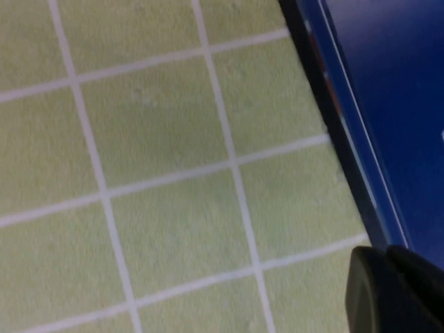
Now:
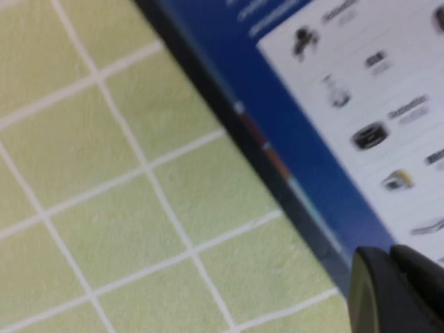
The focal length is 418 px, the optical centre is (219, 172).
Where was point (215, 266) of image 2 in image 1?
[252, 181]
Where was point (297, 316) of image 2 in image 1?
[326, 256]
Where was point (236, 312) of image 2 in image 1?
[263, 239]
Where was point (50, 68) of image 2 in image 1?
out of view
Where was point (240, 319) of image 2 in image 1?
[264, 247]
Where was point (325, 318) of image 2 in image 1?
hidden
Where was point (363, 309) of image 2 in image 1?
on the gripper
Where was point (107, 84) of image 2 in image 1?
out of view
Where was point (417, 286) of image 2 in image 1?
on the gripper
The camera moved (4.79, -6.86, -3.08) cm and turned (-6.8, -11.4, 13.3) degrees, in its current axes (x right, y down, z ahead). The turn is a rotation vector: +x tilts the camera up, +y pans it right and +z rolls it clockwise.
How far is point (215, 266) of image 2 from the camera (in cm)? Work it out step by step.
Same point in image 1: (252, 181)
Lens distortion: small
Corrected for the turn = (252, 181) rotated by (6.8, 11.4, -13.3) degrees = (333, 113)
Shift in y = 113 - 266 = -153 px
Pixels from centre = 113 - 172 = -59 px
Depth = (focal length * move down - pixels from centre * move ahead) / shift = (418 * (-6.86) - (-59) * (-3.08)) / (-153) = (-2867.48 - 181.72) / (-153) = -3049.2 / (-153) = 19.9 cm
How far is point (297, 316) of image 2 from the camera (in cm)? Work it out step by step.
Same point in image 1: (326, 256)
Lens distortion: small
Corrected for the turn = (326, 256) rotated by (6.8, 11.4, -13.3) degrees = (430, 172)
Shift in y = 172 - 316 = -144 px
Pixels from centre = 172 - 172 = 0 px
Depth = (focal length * move down - pixels from centre * move ahead) / shift = (418 * (-6.86) - 0 * (-3.08)) / (-144) = (-2867.48 - 0) / (-144) = -2867.48 / (-144) = 19.9 cm
